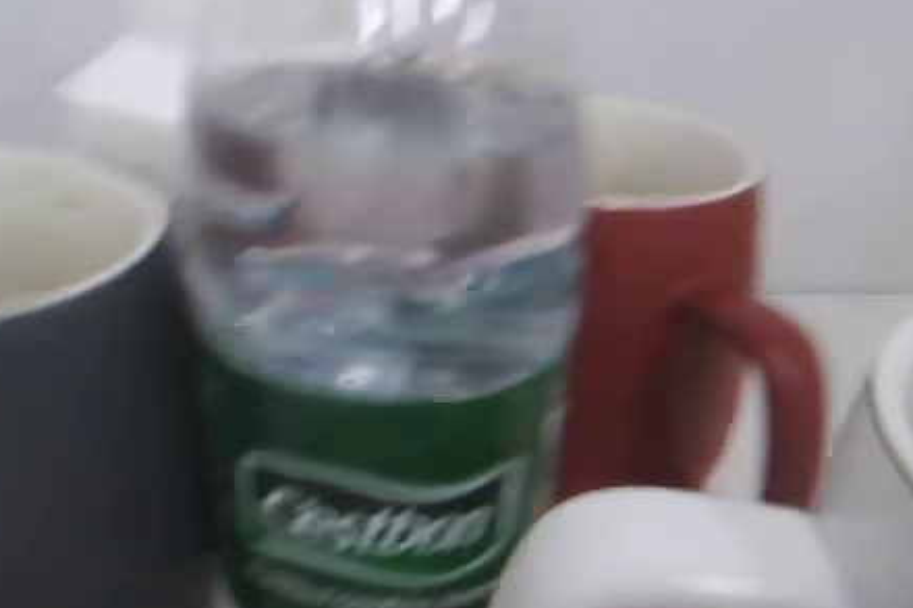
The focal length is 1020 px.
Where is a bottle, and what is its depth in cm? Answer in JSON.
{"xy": [380, 218], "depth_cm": 13.1}
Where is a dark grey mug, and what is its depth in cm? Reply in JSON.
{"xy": [7, 534], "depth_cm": 14.9}
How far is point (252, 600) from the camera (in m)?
0.167
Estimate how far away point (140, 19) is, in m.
0.200
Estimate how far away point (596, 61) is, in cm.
31.3
